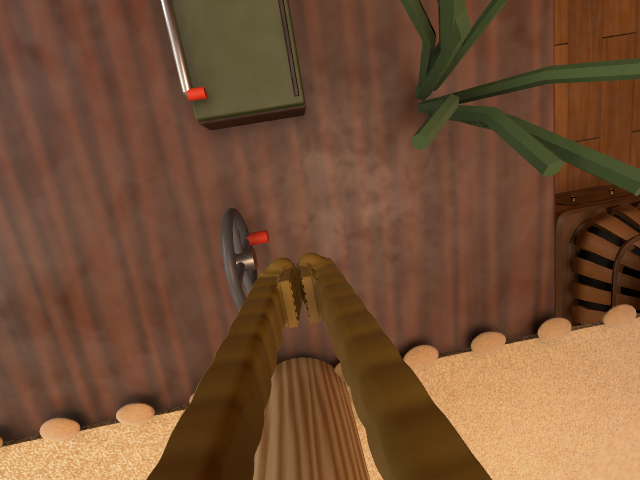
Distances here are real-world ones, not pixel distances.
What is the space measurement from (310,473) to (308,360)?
18.5 cm

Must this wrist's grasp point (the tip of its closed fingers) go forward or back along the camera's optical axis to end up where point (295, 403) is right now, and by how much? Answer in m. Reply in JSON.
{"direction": "forward", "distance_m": 0.154}

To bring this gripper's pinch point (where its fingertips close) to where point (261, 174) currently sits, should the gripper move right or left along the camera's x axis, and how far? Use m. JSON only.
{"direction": "left", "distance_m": 0.067}

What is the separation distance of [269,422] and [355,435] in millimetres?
106

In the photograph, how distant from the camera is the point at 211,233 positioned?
1.455ft

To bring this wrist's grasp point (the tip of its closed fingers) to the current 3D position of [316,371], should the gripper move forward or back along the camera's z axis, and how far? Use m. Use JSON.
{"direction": "forward", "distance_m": 0.221}

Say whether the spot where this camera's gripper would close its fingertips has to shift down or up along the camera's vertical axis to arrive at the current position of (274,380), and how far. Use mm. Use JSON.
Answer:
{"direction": "down", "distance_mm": 170}

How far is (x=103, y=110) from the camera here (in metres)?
0.40

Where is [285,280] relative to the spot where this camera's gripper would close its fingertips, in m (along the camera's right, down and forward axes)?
(-0.006, -0.007, -0.038)

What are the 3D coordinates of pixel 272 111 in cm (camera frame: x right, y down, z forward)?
(-5.7, -15.4, 37.1)

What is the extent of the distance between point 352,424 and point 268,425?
0.11 m

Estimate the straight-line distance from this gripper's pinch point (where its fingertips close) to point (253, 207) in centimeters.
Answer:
23.8

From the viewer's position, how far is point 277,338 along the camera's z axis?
166 millimetres

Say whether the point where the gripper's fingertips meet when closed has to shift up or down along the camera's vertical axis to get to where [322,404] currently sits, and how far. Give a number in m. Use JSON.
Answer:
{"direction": "down", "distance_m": 0.174}

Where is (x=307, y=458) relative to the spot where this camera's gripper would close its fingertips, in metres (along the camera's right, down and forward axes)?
(0.003, 0.186, 0.078)

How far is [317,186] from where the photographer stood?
443 mm

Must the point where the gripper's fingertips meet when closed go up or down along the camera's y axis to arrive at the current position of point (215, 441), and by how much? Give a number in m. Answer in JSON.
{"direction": "down", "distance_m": 0.021}

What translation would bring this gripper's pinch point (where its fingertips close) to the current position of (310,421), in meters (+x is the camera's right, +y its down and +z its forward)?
(0.004, 0.177, 0.125)

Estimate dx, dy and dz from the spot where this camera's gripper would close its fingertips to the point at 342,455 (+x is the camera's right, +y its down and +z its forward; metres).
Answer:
(0.039, 0.194, 0.094)

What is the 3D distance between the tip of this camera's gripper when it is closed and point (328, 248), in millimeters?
234
